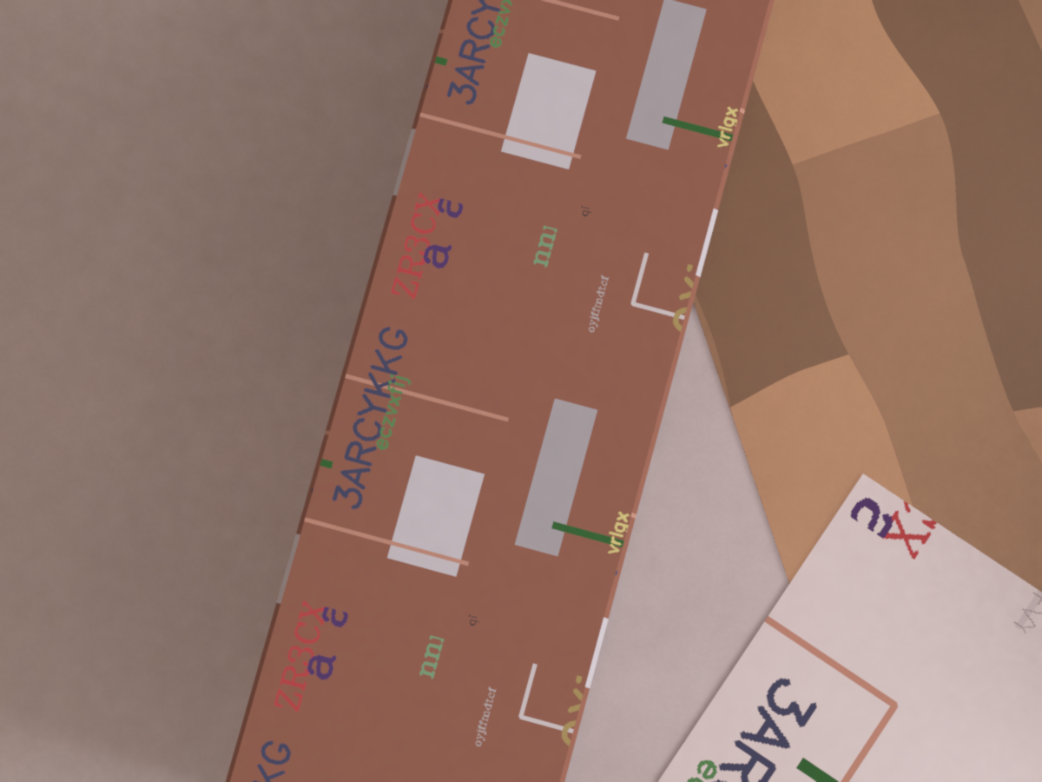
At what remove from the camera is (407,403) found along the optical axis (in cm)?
50.7

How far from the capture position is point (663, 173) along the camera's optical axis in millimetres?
513

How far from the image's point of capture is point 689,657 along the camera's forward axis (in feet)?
2.165

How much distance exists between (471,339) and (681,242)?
0.127ft

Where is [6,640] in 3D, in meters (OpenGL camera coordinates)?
(-0.111, -0.054, -0.661)

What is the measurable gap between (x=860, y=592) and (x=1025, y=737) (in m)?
0.047

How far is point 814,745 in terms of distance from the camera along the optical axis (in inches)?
25.83

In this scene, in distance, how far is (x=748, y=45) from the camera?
0.516m

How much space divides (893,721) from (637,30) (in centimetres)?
20.2

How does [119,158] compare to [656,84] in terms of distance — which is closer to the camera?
[656,84]

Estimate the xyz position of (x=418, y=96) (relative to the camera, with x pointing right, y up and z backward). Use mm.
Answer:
(-23, 65, -679)

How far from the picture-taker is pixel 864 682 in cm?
65.8

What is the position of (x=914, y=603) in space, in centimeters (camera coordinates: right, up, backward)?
(8.5, -4.6, -66.1)

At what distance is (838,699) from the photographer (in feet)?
2.157

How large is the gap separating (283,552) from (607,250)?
177 millimetres

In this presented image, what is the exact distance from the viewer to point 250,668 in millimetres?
660

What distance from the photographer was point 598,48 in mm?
516

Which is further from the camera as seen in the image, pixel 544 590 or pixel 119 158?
pixel 119 158

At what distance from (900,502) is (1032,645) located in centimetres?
4.2
